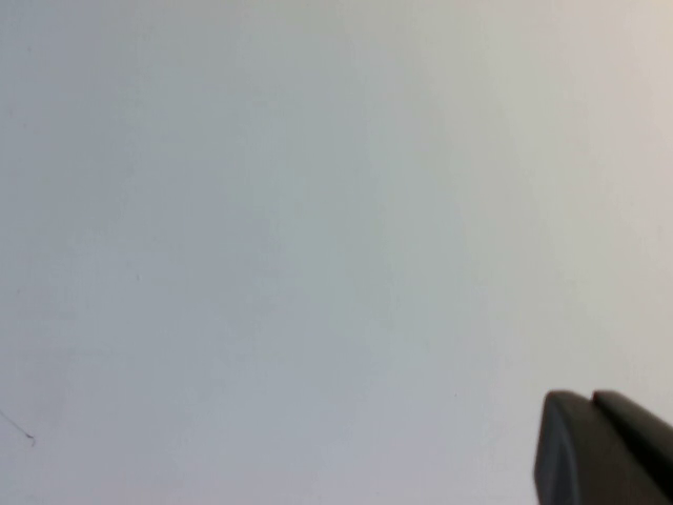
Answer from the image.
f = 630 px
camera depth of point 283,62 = 15.6 inches
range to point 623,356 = 16.3 inches
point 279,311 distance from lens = 15.6 inches
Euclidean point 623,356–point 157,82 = 13.5 inches
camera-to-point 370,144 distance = 15.7 inches
